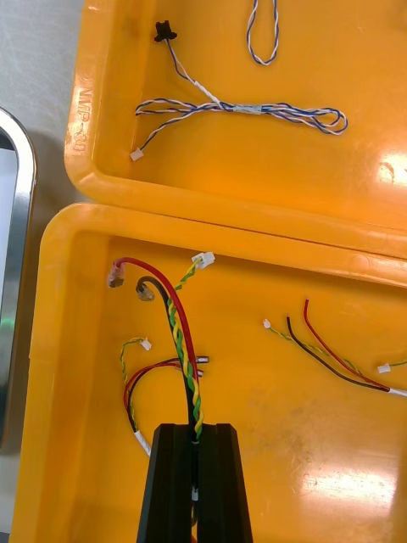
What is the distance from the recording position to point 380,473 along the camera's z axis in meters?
0.265

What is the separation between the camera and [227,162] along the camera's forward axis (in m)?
0.233

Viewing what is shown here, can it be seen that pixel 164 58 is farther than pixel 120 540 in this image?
No

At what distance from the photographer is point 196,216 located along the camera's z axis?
0.176m

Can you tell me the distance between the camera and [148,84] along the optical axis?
0.743 ft

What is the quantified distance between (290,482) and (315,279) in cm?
16.7

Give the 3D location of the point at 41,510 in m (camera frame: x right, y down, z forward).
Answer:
(-0.097, 0.149, 0.207)

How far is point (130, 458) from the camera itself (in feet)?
0.883

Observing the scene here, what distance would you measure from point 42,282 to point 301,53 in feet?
0.721

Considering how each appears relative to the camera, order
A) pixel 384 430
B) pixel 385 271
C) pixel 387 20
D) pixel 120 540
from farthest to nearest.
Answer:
pixel 120 540, pixel 384 430, pixel 387 20, pixel 385 271

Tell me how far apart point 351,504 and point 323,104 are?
309 mm

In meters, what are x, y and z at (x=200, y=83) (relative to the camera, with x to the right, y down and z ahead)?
(0.003, -0.128, 0.226)

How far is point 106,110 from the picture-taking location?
175mm

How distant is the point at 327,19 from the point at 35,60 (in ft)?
0.656

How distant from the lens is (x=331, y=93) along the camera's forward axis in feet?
0.737

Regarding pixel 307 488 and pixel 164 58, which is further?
pixel 307 488

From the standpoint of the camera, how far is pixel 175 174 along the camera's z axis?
23.5 cm

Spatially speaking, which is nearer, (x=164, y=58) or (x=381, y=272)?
(x=381, y=272)

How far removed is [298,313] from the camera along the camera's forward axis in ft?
0.814

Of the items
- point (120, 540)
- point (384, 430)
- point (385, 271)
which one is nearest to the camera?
point (385, 271)

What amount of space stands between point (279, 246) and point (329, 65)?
0.140 metres

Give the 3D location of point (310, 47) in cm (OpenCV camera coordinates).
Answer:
(7.6, -14.9, 22.1)

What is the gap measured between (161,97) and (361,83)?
0.445 feet
